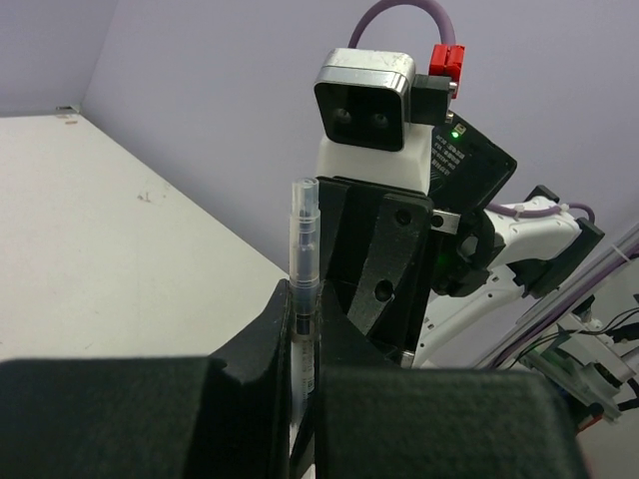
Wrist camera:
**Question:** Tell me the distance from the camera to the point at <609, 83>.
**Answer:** about 60.1 centimeters

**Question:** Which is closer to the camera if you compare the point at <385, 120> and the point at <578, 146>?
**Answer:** the point at <385, 120>

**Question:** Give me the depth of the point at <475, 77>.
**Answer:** about 64.8 centimeters

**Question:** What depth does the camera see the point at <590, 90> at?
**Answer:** about 61.0 centimeters

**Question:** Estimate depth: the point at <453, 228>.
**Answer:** about 18.4 centimeters

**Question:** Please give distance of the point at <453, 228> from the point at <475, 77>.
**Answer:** about 57.0 centimeters

